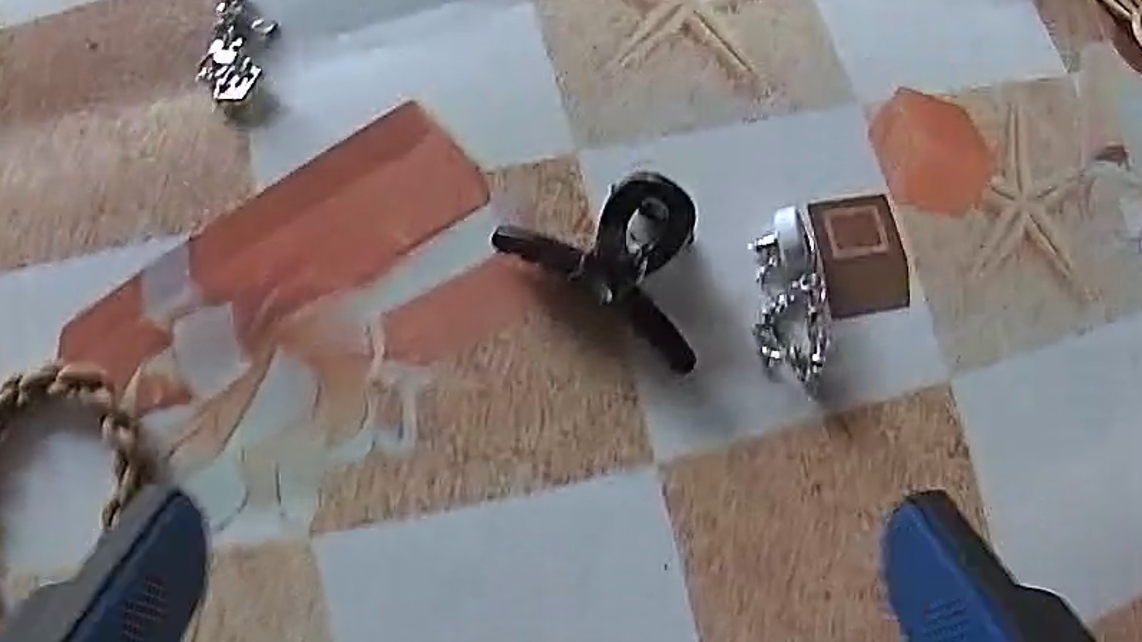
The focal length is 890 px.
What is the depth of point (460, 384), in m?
0.165
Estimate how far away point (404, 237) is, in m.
0.173
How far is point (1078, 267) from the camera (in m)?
0.181
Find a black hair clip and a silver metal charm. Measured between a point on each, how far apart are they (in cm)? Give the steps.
Black hair clip: at (648, 217), depth ≈ 16.1 cm
Silver metal charm: at (791, 327), depth ≈ 17.1 cm
Gap in the image plane ≈ 3.7 cm
Depth gap = 17.1 − 16.1 = 1.0 cm
Distance = √(gap in the image plane² + depth gap²) = √(3.7² + 1.0²) = 3.8 cm
